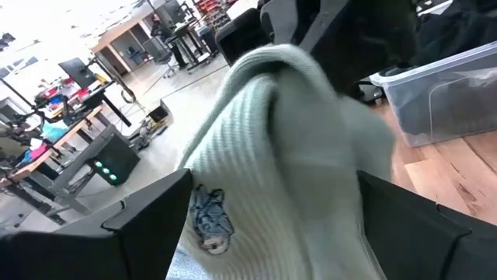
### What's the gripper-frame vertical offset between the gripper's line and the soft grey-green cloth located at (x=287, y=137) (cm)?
2.5 centimeters up

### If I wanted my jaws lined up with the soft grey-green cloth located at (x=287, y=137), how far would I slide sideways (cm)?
0.4 centimeters to the right

